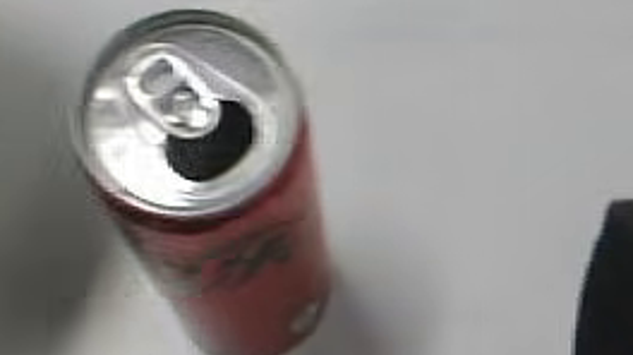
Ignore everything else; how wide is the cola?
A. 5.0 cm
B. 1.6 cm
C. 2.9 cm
A. 5.0 cm

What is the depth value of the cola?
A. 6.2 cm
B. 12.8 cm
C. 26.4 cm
C. 26.4 cm

